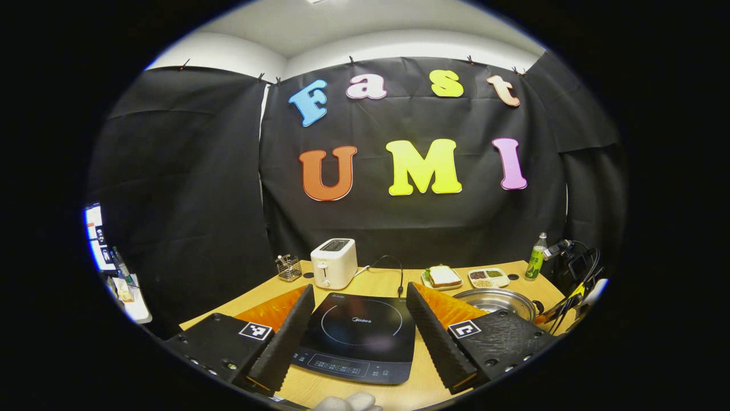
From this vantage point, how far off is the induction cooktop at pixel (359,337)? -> 11.7 in.
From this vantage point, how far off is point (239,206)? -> 30.4 in.
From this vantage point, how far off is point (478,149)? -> 27.5 in.
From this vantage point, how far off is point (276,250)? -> 38.0 in.
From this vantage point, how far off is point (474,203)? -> 28.2 in.
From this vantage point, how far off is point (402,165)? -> 31.3 in.
